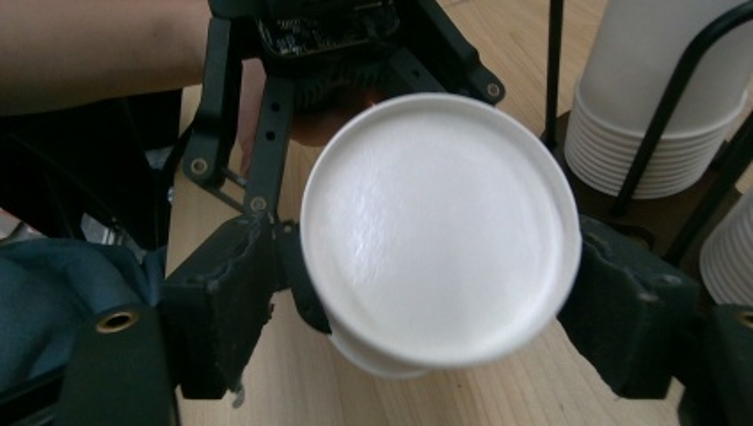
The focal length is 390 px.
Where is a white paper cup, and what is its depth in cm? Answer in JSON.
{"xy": [441, 235], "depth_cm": 7.7}
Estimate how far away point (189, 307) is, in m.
0.07
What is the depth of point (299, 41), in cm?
12.7
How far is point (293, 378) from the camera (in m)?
0.22
